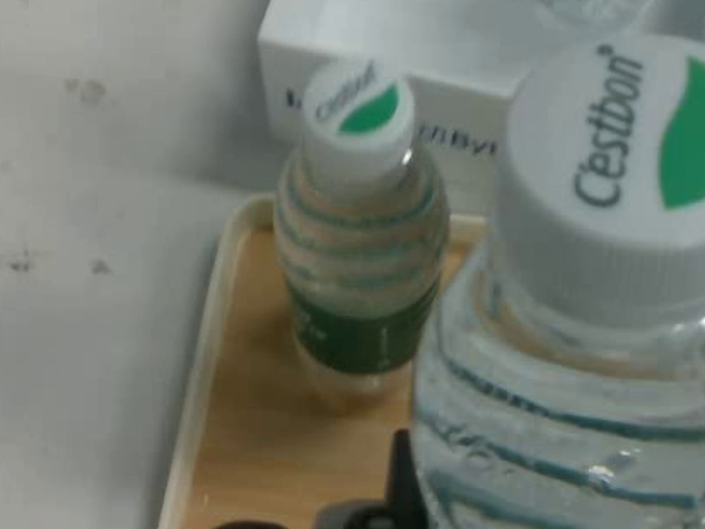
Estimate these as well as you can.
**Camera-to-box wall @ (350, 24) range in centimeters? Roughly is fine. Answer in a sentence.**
The distance between the lens and the box wall @ (350, 24) is 54 cm.

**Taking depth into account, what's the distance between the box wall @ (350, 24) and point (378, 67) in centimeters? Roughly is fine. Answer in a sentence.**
The real-world distance between the box wall @ (350, 24) and point (378, 67) is approximately 25 cm.

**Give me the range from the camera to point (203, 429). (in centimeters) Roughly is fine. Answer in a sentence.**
The image puts point (203, 429) at a depth of 45 cm.

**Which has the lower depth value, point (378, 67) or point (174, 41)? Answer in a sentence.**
Depth-wise, of point (378, 67) and point (174, 41), the nearer is point (378, 67).

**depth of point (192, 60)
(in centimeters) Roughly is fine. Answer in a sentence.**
Relative to the camera, point (192, 60) sits at a depth of 53 cm.

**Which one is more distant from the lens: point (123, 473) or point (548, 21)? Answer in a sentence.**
Between point (123, 473) and point (548, 21), the one lying at greater depth is point (548, 21).

